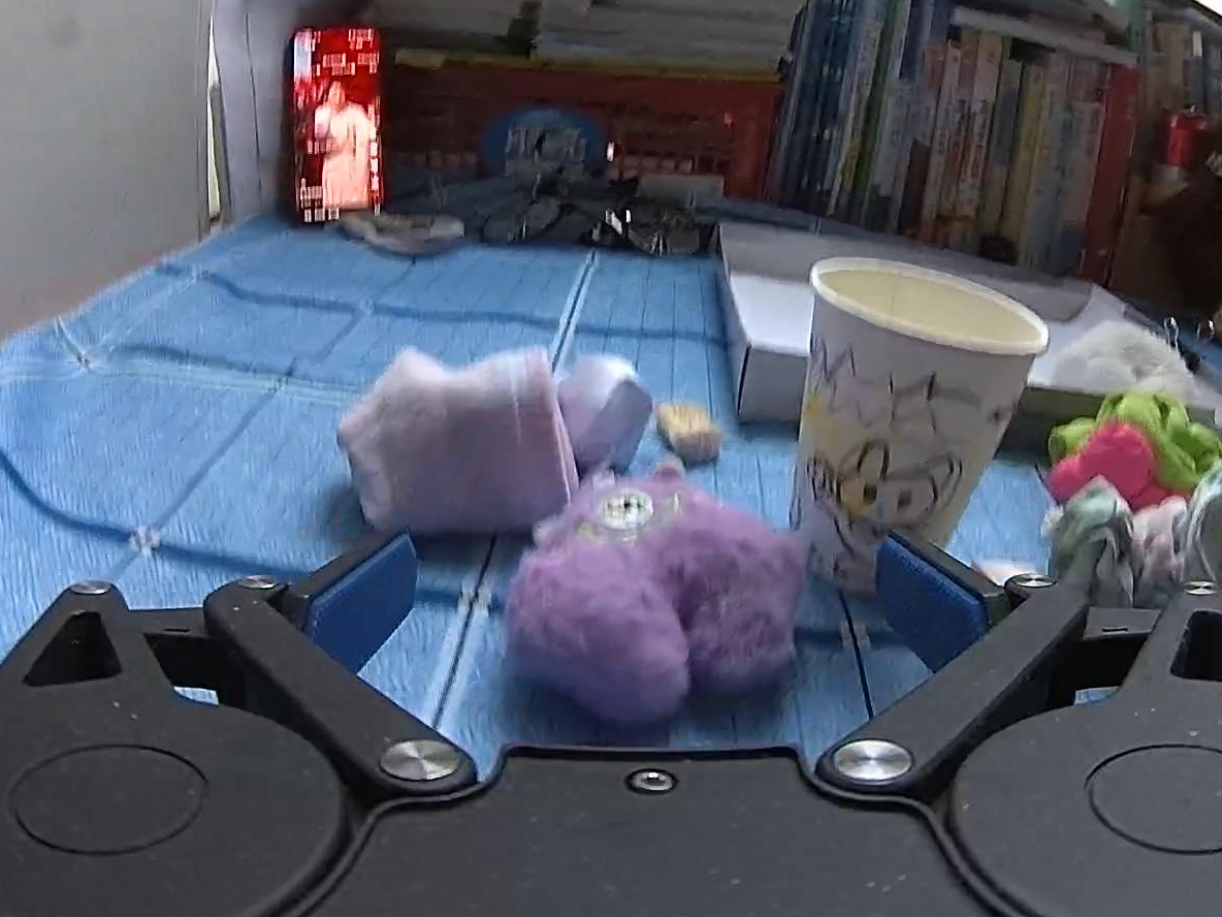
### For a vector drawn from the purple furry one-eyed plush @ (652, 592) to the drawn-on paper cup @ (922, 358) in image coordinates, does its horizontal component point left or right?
right

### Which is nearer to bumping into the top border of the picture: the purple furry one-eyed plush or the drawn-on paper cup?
the drawn-on paper cup

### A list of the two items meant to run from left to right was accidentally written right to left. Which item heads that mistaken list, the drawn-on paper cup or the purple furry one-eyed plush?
the drawn-on paper cup

